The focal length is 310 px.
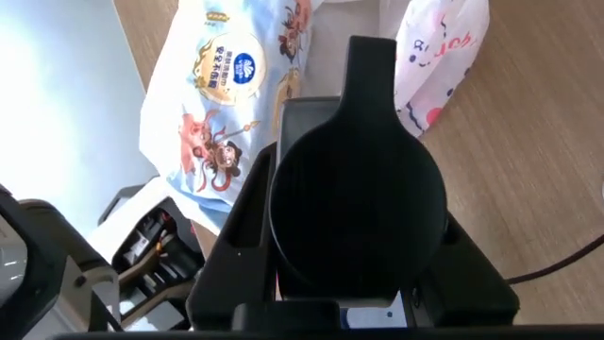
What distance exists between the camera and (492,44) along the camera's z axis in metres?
0.299

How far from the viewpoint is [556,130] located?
0.282 metres

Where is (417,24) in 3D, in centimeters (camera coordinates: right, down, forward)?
(7.3, -9.0, 19.5)

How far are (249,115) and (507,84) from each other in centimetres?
24.8

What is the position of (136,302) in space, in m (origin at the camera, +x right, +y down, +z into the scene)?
(-0.493, 0.409, 0.909)

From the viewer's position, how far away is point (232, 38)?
227 millimetres

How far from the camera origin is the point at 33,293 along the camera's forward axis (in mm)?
333

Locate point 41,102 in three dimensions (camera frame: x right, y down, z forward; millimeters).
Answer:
(-1088, -262, 1275)

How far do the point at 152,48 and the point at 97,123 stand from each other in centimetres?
108.1

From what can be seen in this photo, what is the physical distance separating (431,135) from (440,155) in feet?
0.068

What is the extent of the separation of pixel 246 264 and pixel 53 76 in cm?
162.5

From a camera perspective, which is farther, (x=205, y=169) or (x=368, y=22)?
(x=368, y=22)

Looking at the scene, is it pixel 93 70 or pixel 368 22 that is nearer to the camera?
pixel 368 22

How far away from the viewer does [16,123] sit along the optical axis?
127.6 cm

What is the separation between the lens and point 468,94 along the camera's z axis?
0.298 m

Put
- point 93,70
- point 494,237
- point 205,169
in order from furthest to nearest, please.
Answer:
point 93,70 > point 494,237 > point 205,169

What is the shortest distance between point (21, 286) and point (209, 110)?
1.051ft

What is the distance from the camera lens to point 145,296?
917 millimetres

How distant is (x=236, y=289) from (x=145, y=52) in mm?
380

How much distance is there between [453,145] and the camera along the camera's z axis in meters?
0.296

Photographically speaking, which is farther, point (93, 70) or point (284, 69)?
point (93, 70)

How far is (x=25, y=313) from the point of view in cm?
31.9

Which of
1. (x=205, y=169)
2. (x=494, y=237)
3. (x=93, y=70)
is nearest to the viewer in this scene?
(x=205, y=169)
